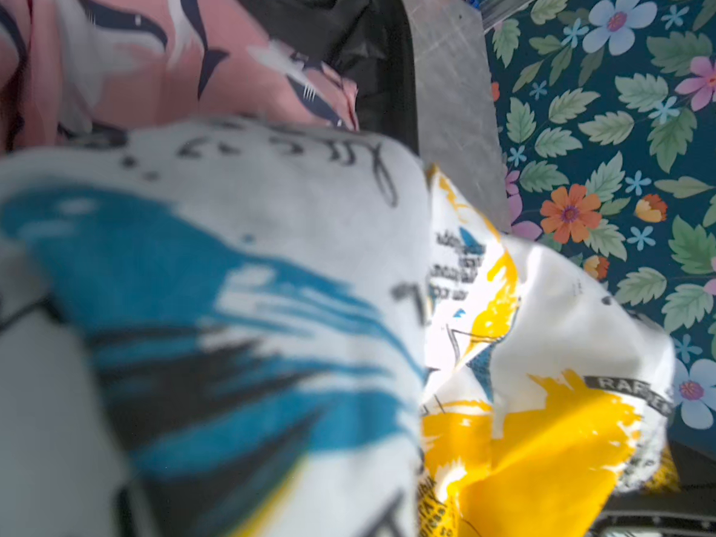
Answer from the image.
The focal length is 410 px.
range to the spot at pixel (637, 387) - 6.7 inches.
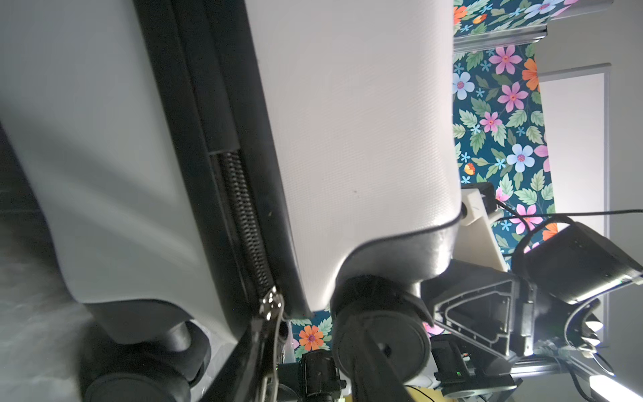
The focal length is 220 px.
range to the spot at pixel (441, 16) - 2.9 inches.
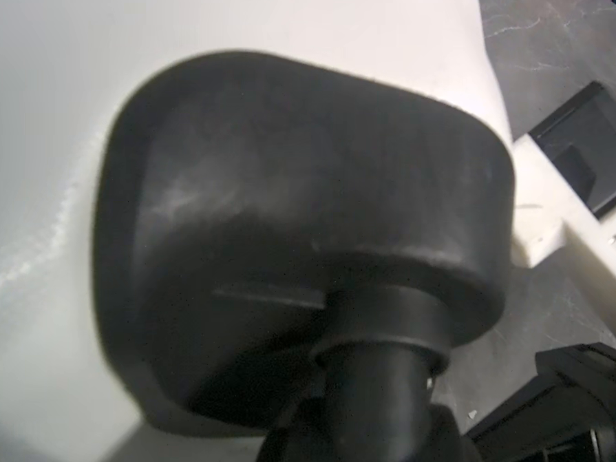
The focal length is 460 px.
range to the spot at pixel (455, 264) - 2.7 inches.
